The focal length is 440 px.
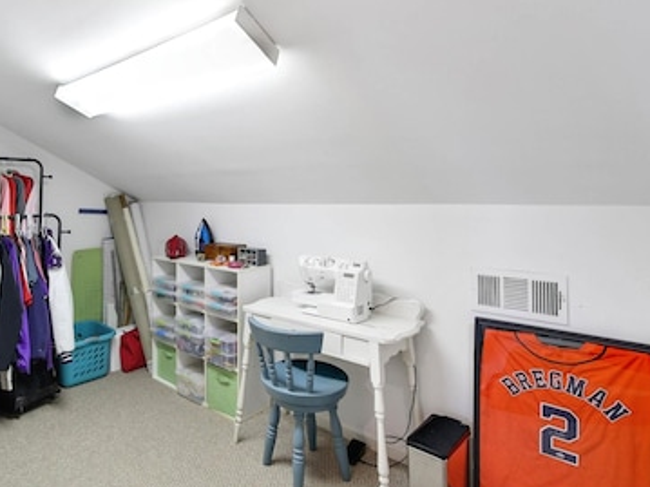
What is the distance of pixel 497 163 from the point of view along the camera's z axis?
1.99 m

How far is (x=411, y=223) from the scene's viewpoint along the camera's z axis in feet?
8.39

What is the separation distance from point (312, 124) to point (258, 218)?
4.29 ft

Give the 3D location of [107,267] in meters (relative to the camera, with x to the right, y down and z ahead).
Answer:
(-1.99, 0.21, 3.79)

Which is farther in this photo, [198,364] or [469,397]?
[198,364]

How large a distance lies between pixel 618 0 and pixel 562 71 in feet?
0.85

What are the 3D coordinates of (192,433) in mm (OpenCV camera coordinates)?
(-847, 1164, 2765)

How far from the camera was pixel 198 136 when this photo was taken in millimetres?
2398

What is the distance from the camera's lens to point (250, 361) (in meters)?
2.87

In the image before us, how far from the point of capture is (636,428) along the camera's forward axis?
2053 mm

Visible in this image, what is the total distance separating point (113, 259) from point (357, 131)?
9.37 ft

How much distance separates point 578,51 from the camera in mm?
1374

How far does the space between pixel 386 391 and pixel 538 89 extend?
1.83 meters

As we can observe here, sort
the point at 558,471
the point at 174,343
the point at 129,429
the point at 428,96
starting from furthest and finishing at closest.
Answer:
the point at 174,343 > the point at 129,429 > the point at 558,471 > the point at 428,96

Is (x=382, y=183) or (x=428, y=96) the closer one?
(x=428, y=96)

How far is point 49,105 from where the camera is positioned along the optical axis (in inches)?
96.5

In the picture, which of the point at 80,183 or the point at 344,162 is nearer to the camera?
the point at 344,162

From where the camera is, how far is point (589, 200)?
209 cm

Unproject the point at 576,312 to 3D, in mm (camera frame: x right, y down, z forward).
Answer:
(1080, 285, 2200)

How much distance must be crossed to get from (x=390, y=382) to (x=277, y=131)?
1.57 meters

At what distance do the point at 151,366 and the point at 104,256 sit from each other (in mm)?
1061

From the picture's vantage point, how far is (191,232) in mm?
3585

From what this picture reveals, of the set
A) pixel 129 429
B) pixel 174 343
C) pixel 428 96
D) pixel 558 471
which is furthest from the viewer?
pixel 174 343
